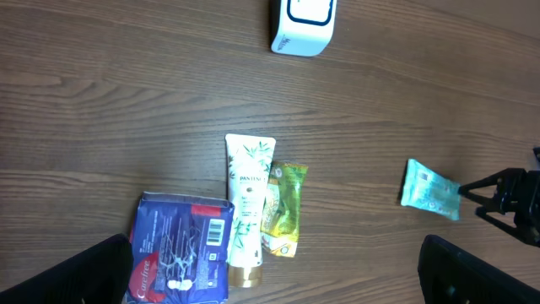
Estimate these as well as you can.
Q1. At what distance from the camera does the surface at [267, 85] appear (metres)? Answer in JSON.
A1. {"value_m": 0.446}

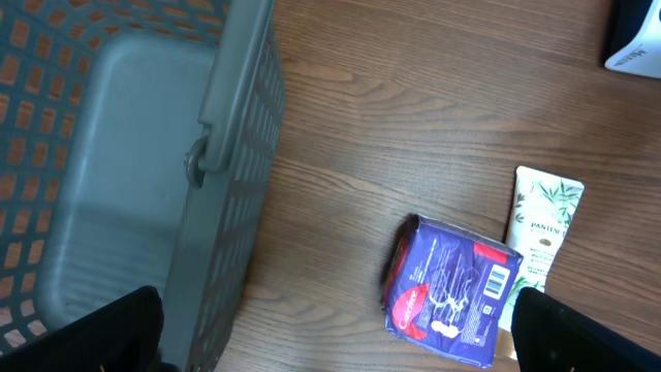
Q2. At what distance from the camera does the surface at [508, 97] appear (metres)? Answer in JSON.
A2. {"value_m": 0.408}

